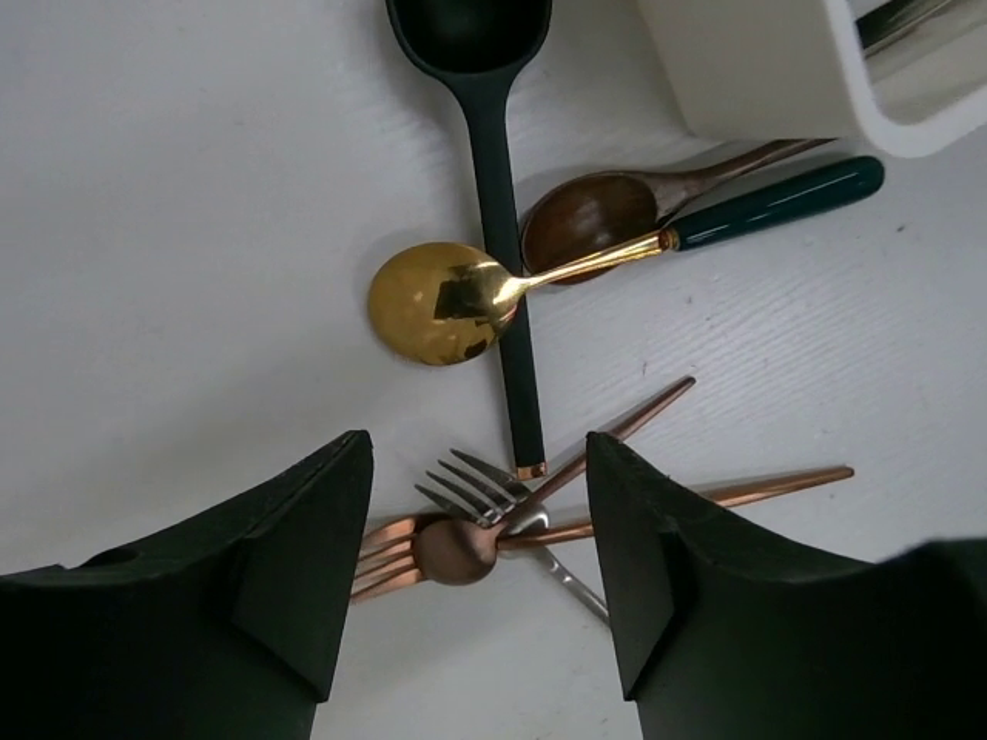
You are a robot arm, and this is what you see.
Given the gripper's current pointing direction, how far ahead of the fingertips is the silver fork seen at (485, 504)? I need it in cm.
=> 2.0 centimetres from the fingertips.
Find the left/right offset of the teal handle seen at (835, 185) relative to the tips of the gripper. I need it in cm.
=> Probably 12.0 centimetres to the right.
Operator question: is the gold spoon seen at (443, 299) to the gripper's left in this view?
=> yep
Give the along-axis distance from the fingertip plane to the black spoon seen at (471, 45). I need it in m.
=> Still 0.099 metres.
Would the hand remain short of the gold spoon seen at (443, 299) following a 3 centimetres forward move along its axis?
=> yep
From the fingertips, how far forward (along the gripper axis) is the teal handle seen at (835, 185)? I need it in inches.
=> 3.8 inches ahead.
